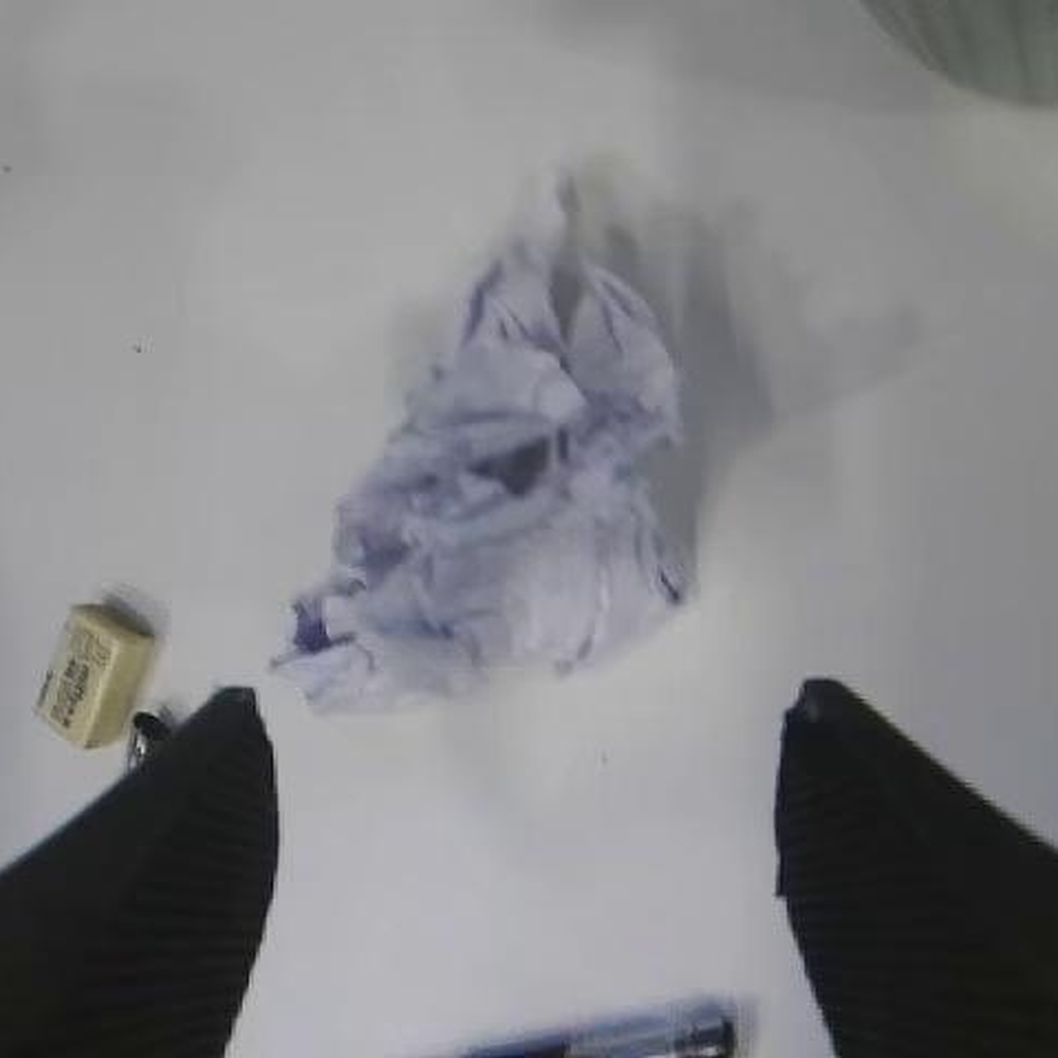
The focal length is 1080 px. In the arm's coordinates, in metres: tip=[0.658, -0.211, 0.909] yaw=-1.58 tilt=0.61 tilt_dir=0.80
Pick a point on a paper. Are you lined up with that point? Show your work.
Paper: at (501, 530)
Spot straight below the gripper: (761, 600)
Offset right in the picture: about -0.039 m
Offset up in the picture: about 0.016 m
Picture right, in the arm's axes = (cos(yaw), sin(yaw)) = (cos(-1.58), sin(-1.58)) = (-0.009, -1.000)
Picture up, in the arm's axes = (-sin(yaw), cos(yaw)) = (1.000, -0.009)
Move = offset right * picture right + offset up * picture up = -0.039 * (-0.009, -1.000) + 0.016 * (1.000, -0.009) = (0.016, 0.039) m
Target = tip + move = (0.658, -0.211) + (0.016, 0.039) = (0.674, -0.172) m
Distance to move = sqrt(0.016^2 + 0.039^2) = 0.042 m
Lined up (within 0.02 m)? 0.042 >= 0.02, so no
